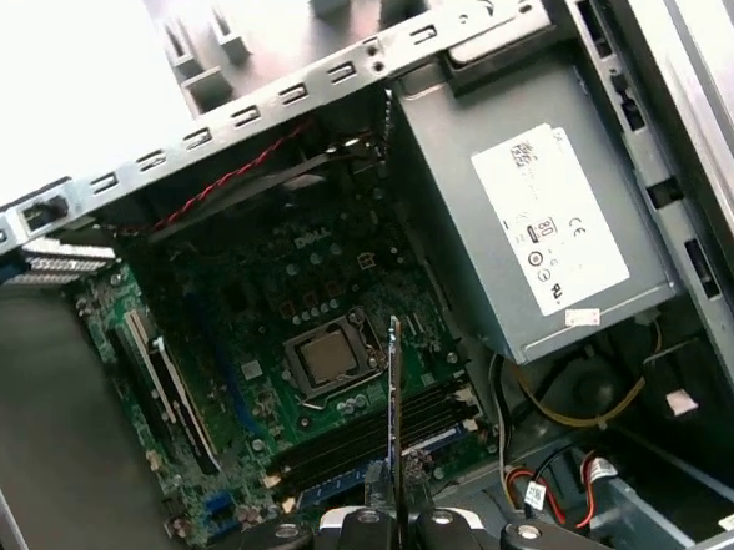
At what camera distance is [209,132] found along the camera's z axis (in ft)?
0.679

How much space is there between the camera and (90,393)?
0.339 m

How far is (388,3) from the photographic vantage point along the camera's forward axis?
0.346 meters

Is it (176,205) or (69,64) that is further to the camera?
(69,64)

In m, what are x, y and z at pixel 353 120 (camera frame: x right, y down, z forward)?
(-0.007, -0.086, 0.278)

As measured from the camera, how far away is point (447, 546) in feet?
0.327

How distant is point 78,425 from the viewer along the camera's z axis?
0.313m

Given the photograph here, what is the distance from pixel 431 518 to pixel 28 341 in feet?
0.985

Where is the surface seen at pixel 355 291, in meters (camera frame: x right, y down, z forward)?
(-0.009, 0.012, 0.362)

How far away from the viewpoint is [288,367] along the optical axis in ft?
1.185

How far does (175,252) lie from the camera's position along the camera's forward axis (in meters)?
0.361

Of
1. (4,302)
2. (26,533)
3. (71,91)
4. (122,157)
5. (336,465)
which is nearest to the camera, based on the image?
(122,157)

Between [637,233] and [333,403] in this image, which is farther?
[333,403]

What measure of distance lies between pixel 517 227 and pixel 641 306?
0.214 feet

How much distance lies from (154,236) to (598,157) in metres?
0.201

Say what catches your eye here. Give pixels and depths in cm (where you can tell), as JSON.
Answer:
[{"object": "ram", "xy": [396, 397]}, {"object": "grey power supply", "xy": [528, 221], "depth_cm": 22.1}]

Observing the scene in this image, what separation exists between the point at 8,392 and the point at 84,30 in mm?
277

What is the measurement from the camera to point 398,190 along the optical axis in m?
0.365
